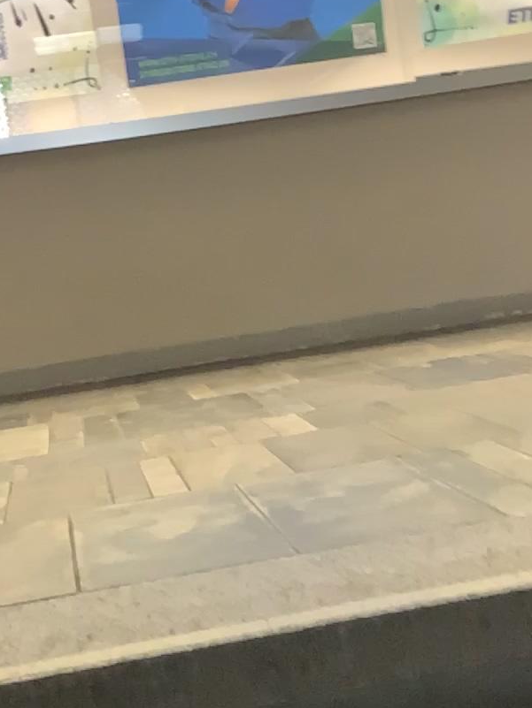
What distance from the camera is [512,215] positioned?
4.73m

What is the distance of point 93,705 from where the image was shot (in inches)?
56.8

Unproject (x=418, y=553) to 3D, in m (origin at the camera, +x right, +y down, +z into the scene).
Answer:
(0.18, 0.24, 1.67)

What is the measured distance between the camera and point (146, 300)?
4.58 meters

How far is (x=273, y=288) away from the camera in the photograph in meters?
4.63

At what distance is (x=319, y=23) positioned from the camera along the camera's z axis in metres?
4.57

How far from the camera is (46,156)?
14.6 ft

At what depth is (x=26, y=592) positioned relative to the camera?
5.79 ft

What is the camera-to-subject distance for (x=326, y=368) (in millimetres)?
4167

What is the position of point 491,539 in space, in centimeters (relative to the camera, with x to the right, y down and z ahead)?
(27, 22, 169)

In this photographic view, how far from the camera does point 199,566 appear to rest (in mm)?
1769
